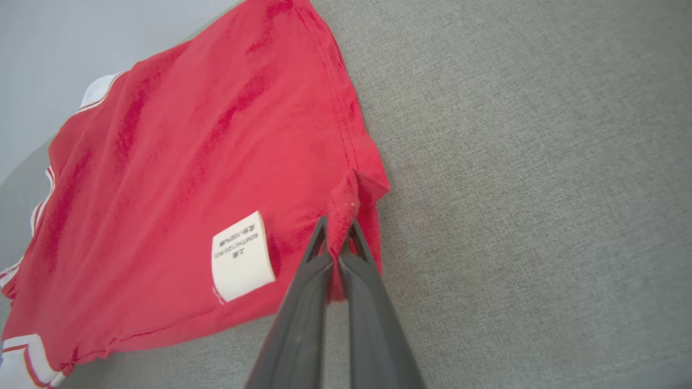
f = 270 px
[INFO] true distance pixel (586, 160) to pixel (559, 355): 0.102 m
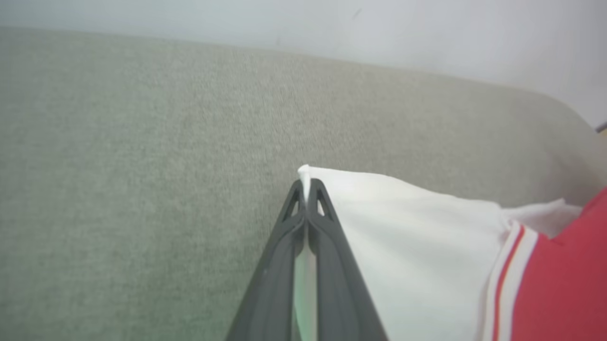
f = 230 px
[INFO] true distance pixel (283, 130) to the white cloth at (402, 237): 0.102 m
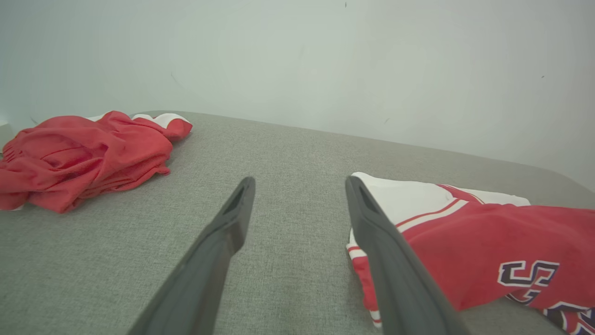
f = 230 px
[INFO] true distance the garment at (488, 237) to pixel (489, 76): 0.584 m
